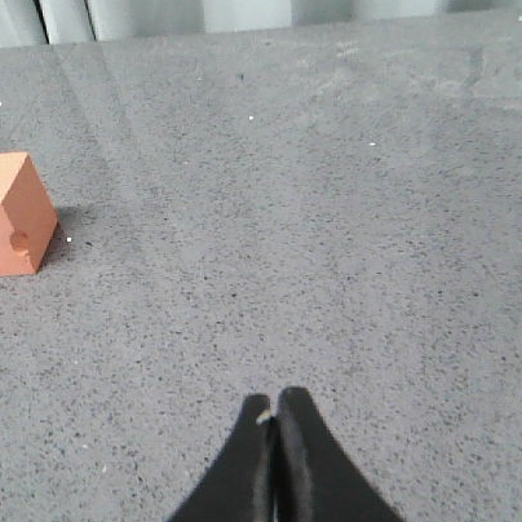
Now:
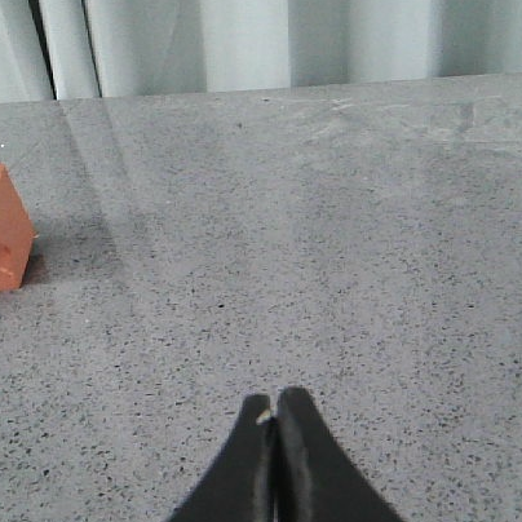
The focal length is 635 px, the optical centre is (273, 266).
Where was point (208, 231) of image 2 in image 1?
[217, 208]
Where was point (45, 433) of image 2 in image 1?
[77, 433]
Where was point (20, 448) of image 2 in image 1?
[54, 449]
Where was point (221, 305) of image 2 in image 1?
[234, 294]
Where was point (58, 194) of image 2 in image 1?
[64, 163]
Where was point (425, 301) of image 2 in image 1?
[432, 289]
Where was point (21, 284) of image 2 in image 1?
[37, 271]
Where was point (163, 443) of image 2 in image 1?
[187, 443]
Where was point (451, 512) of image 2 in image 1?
[454, 511]
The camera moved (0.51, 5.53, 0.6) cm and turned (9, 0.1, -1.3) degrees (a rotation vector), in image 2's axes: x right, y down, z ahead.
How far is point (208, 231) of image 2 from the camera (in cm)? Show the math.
In image 1: (217, 208)
Lens distortion: small
With the camera's turn undone = (217, 208) rotated by (-9, -0.1, 1.3) degrees = (216, 307)
Parallax in y = 307 - 231 = 76 px
Pixels from centre = 307 - 266 = 41 px
Depth = (focal length · move down - pixels from centre · move ahead) / parallax = (635 · 5.53 - 41 · 0.6) / 76 = (3511.55 - 24.6) / 76 = 3486.95 / 76 = 45.9 cm
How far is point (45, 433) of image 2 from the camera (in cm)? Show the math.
In image 1: (77, 433)
Lens distortion: small
With the camera's turn undone = (77, 433) rotated by (-9, -0.1, 1.3) degrees = (60, 540)
Parallax in y = 540 - 433 = 107 px
Pixels from centre = 540 - 266 = 274 px
Depth = (focal length · move down - pixels from centre · move ahead) / parallax = (635 · 5.53 - 274 · 0.6) / 107 = (3511.55 - 164.4) / 107 = 3347.15 / 107 = 31.3 cm
